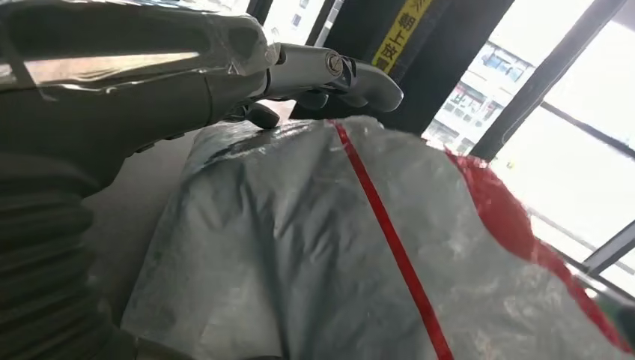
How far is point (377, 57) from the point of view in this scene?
347 mm

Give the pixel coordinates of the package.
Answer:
[338,247]
